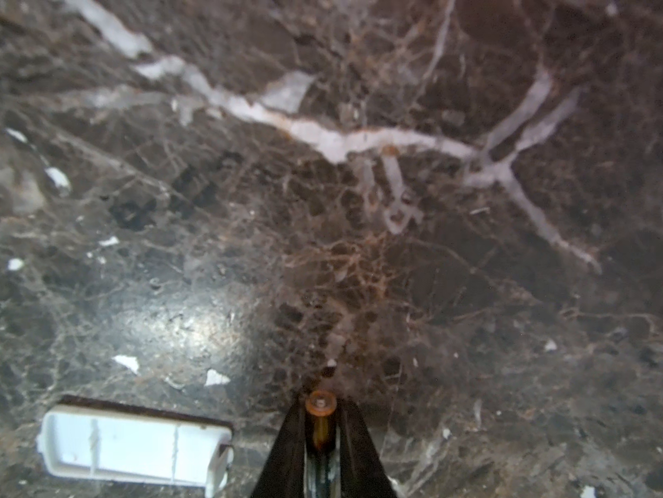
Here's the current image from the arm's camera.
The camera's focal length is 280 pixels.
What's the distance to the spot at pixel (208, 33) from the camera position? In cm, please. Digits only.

6.9

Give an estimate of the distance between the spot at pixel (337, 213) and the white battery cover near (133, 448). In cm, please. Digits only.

10.4

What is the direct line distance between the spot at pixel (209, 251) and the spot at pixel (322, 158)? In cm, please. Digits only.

4.1

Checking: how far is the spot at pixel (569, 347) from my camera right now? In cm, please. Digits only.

9.5

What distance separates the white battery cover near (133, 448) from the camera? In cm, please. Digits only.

9.3

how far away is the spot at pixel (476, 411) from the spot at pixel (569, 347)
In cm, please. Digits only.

3.6

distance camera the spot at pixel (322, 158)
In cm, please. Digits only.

7.7

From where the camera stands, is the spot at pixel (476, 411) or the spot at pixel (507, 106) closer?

spot at pixel (507, 106)

